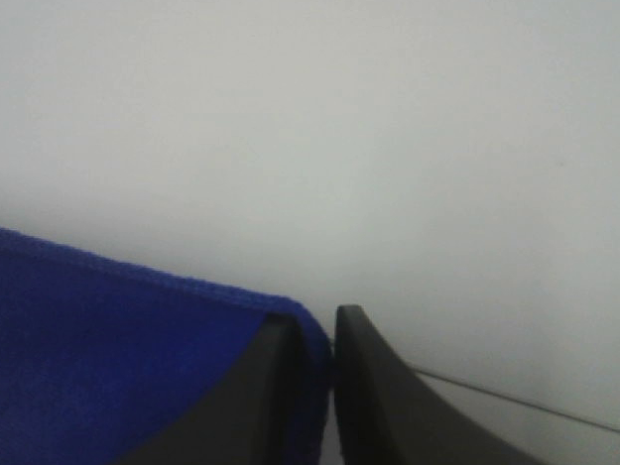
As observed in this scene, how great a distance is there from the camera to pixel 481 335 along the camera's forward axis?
0.212 meters

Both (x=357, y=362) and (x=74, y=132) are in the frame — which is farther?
(x=74, y=132)

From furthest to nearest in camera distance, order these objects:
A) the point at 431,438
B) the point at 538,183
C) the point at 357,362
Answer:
1. the point at 538,183
2. the point at 357,362
3. the point at 431,438

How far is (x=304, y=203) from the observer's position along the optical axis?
0.231 metres

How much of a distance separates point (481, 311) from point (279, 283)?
8.8cm

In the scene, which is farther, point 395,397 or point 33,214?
point 33,214

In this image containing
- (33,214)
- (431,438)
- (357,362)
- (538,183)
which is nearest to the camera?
(431,438)

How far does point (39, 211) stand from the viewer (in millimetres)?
214

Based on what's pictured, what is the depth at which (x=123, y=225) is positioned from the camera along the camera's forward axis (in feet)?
0.706

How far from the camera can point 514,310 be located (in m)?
0.219

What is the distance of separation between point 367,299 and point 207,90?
0.135 metres

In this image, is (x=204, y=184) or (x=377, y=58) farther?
(x=377, y=58)

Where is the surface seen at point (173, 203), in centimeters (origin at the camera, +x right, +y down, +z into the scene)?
(-6.1, -1.3, 22.3)

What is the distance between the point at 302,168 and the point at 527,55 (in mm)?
158

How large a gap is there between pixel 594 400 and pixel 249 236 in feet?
0.516

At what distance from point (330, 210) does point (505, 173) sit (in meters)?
0.094

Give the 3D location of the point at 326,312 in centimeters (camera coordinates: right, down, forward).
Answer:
(0.7, 3.4, 20.9)

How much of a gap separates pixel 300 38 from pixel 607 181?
18.0cm

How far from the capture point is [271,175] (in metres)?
0.236

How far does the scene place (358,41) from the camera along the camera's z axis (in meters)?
0.285

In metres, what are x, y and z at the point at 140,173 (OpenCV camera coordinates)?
(-0.078, -0.027, 0.228)

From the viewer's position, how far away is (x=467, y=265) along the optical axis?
22.7 centimetres

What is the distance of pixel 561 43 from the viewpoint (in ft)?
0.966
